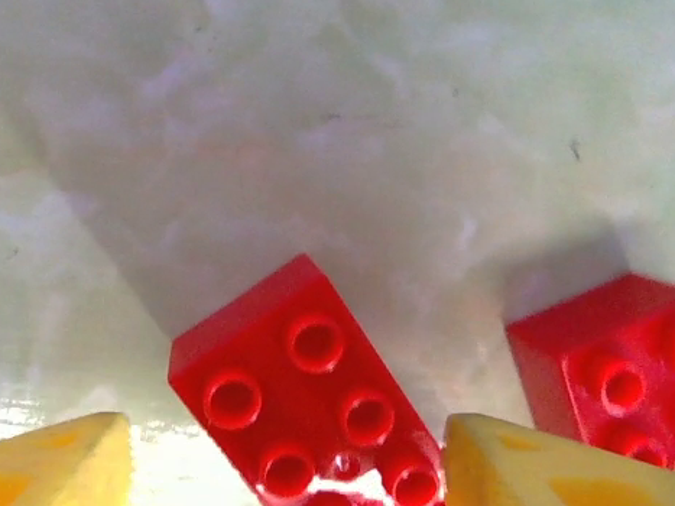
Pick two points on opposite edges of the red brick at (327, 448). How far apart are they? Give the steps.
Real span ≈ 3.1 cm
Edge pixels: (258, 496), (405, 396)
Apparent span = √((405 − 258)² + (496 − 396)²) = 178 px
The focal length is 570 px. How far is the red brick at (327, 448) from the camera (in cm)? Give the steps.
Depth = focal length × real span / apparent span = 570 × 3.1 / 178 = 9.9 cm
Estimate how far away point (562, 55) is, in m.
0.11
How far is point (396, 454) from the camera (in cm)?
10.2
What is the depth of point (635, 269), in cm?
12.3
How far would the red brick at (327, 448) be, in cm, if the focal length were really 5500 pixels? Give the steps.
Depth = focal length × real span / apparent span = 5500 × 3.1 / 178 = 95.8 cm
